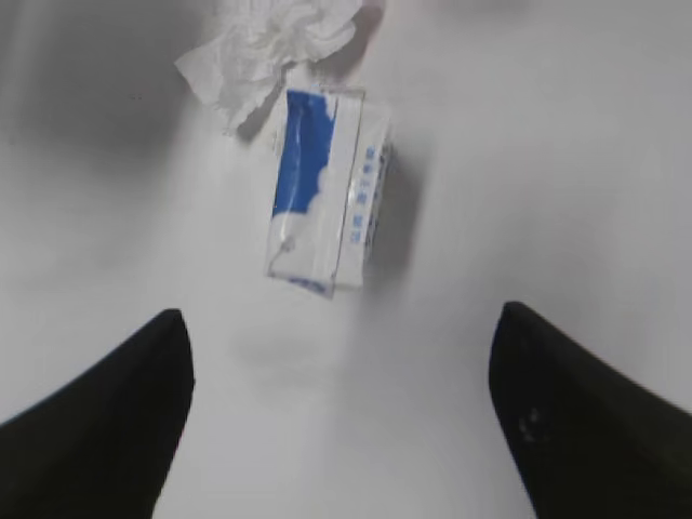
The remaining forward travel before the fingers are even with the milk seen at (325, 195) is 7 centimetres.
